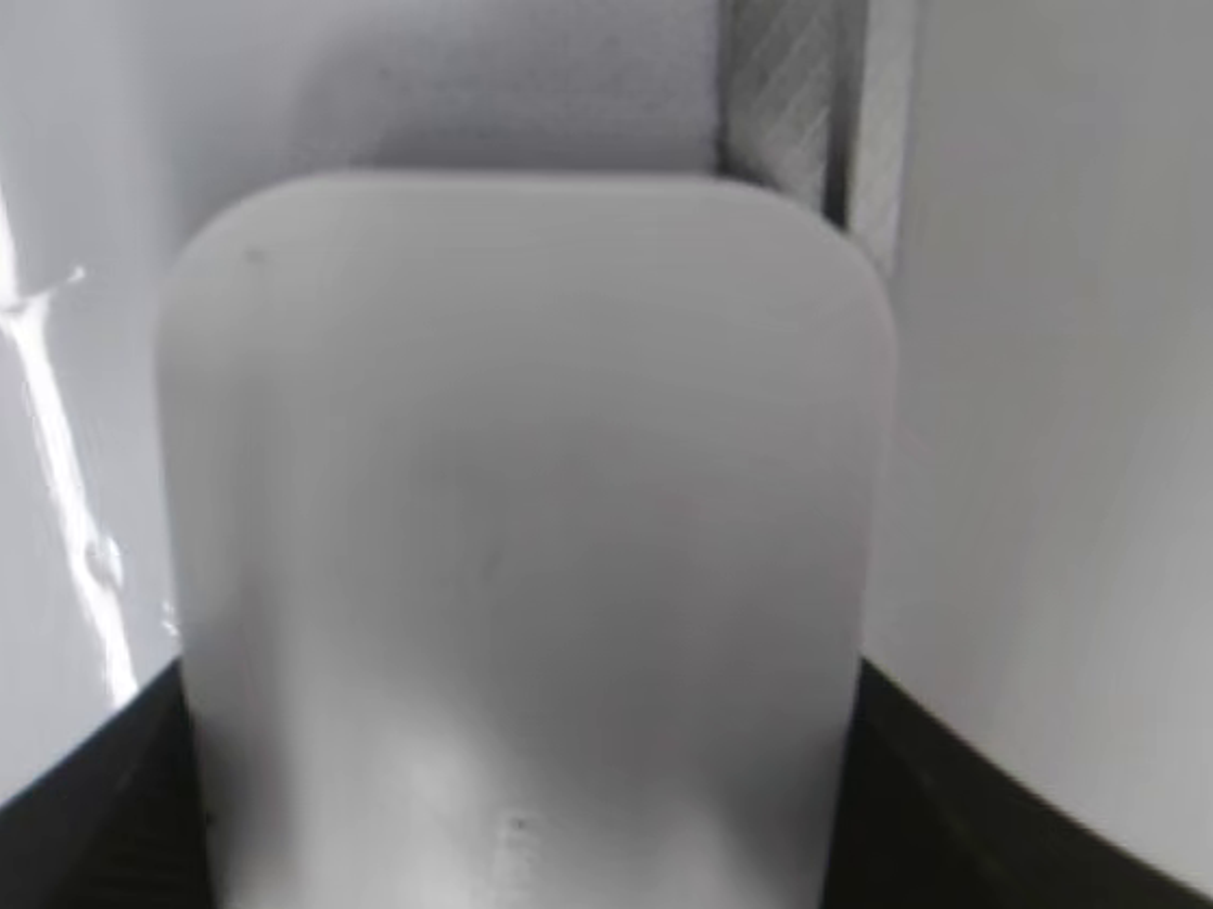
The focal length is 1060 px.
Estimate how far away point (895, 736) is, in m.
0.094
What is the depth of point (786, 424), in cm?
9.0
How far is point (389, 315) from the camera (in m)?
0.089
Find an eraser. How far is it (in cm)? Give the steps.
Position in the image: (519, 500)
Opposite edges: (179, 607), (862, 607)
Size in pixels = 862 - 179 = 683 px
True size ≈ 6.2 cm
Depth = focal length × true size / size in pixels = 1060 × 6.2 / 683 = 9.6 cm
